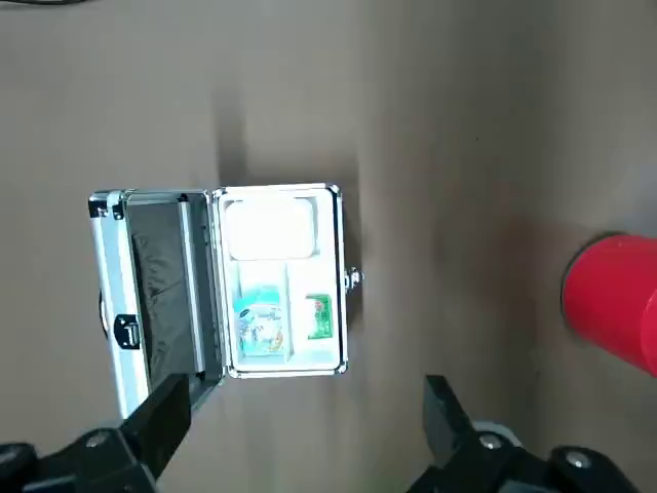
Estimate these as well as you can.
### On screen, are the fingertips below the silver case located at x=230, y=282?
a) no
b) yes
b

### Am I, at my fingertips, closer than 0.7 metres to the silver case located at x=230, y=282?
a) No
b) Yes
b

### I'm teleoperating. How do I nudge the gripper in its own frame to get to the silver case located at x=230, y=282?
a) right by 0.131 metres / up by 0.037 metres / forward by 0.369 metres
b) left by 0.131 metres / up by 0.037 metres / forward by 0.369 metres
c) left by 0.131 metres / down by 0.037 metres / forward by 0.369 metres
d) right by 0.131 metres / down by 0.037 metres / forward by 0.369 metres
c

